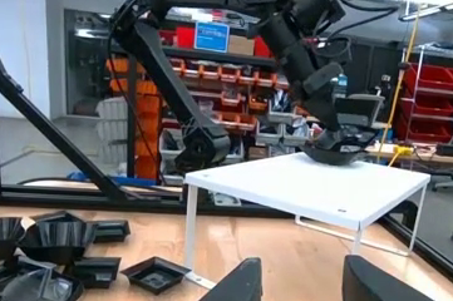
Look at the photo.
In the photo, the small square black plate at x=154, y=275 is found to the left of the gripper.
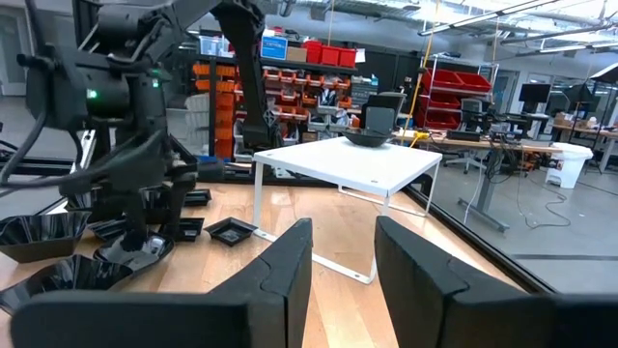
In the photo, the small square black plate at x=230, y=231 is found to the left of the gripper.
